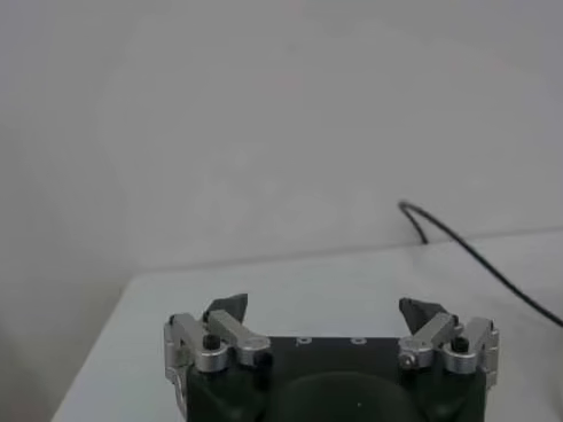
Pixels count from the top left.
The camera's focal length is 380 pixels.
Operator: Estimate how far from the lens the spot at pixel (369, 223) is.
A. 49.2 in
B. 22.8 in
C. 10.6 in
Robot: B. 22.8 in
Operator: Estimate how far from the lens the spot at pixel (255, 163) is.
A. 31.5 in
B. 20.9 in
C. 47.6 in
Robot: B. 20.9 in
Operator: Estimate how far from the lens the spot at pixel (334, 25) is.
A. 18.5 in
B. 30.5 in
Robot: A. 18.5 in
Operator: Estimate how far from the lens the spot at pixel (133, 55) is.
A. 8.7 in
B. 4.1 in
C. 18.4 in
Robot: C. 18.4 in
Operator: Estimate how far from the lens the spot at pixel (303, 210) is.
A. 11.0 in
B. 2.7 in
C. 22.1 in
D. 5.5 in
Robot: C. 22.1 in
Operator: Estimate how far from the lens the spot at pixel (83, 314) is.
A. 6.9 in
B. 23.2 in
C. 12.7 in
D. 42.5 in
Robot: B. 23.2 in
